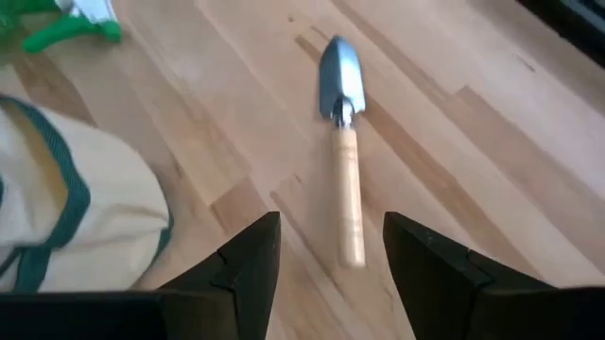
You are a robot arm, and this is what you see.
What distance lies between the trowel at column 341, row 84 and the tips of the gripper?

about 0.147 m

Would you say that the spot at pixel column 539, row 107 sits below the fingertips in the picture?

no

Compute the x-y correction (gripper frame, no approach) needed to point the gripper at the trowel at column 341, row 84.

0.015 m to the right, 0.035 m up

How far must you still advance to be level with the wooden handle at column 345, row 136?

about 0.111 m

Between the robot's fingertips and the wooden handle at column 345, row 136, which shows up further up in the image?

the wooden handle at column 345, row 136

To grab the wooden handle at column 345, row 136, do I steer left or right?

right

